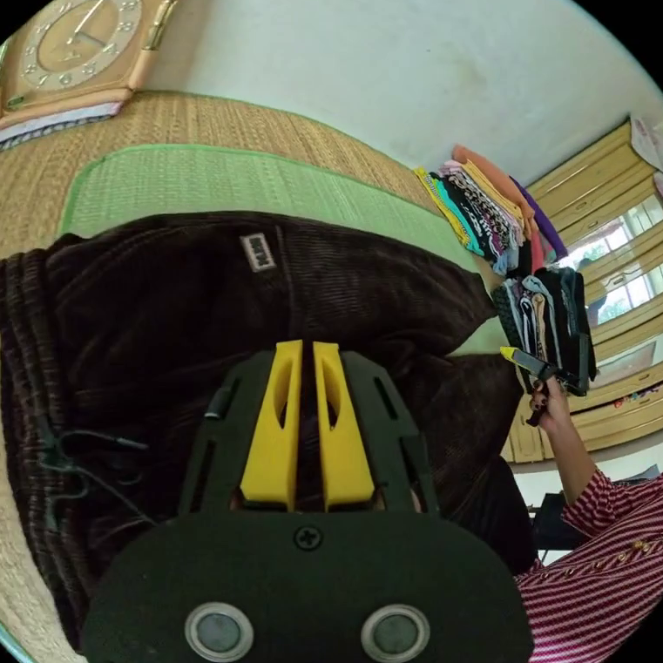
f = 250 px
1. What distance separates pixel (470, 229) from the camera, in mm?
The estimated depth of pixel (470, 229) from the camera is 771 mm.
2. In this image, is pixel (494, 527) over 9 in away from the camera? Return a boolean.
true
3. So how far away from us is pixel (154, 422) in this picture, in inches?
The depth of pixel (154, 422) is 5.7 in.
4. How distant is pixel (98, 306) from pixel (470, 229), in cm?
The 3D distance between pixel (470, 229) and pixel (98, 306) comes to 98.9 cm.
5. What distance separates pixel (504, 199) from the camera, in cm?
Pixel (504, 199) has a depth from the camera of 65.1 cm.
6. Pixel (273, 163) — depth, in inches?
From the lens, pixel (273, 163) is about 14.7 in away.
